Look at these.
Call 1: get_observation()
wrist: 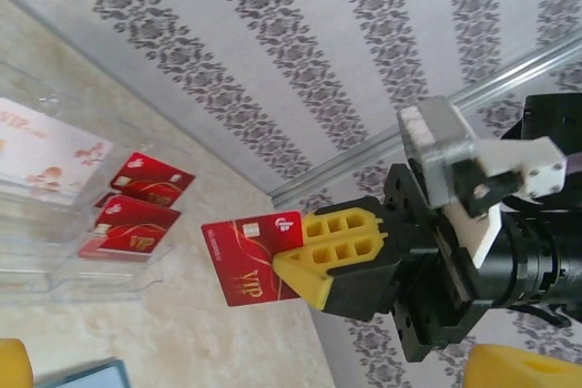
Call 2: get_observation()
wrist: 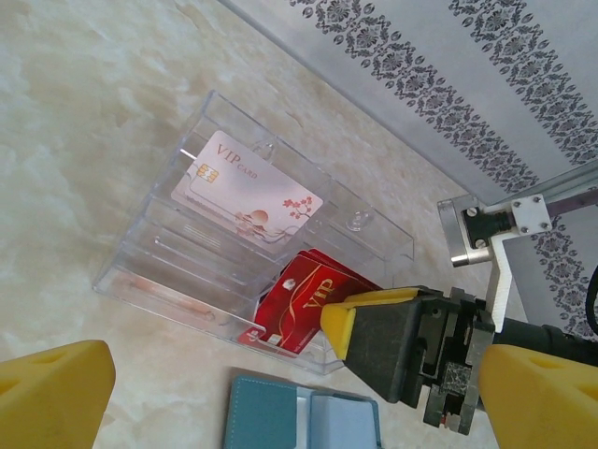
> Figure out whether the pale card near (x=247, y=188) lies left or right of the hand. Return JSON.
{"result": "left"}
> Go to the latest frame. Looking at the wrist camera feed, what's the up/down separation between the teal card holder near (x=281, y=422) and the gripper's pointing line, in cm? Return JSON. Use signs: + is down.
{"down_cm": 16.7}
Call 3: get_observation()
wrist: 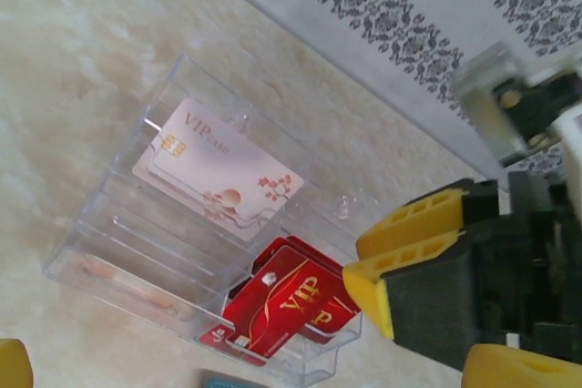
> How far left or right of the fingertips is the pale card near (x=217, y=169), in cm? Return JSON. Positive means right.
{"right_cm": -1.6}
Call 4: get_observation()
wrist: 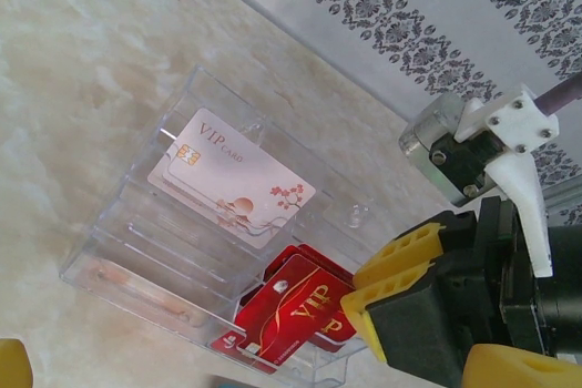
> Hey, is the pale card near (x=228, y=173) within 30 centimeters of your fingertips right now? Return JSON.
{"result": true}
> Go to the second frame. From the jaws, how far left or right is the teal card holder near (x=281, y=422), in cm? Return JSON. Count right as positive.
{"right_cm": -0.9}
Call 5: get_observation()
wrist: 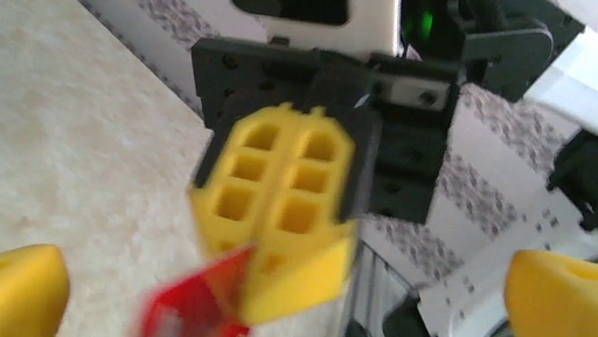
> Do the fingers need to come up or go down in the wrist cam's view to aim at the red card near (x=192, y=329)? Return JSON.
{"result": "down"}
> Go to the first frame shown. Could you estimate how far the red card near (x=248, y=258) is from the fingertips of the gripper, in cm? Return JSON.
{"result_cm": 15.8}
